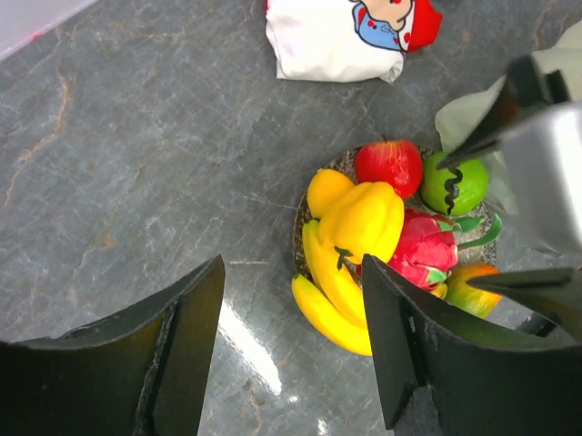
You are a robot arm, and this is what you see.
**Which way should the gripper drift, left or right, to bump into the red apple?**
Right

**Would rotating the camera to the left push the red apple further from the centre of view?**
Yes

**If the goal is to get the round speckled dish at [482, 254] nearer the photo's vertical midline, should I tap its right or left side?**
Right

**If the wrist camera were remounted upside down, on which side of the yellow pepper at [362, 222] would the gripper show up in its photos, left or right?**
Right

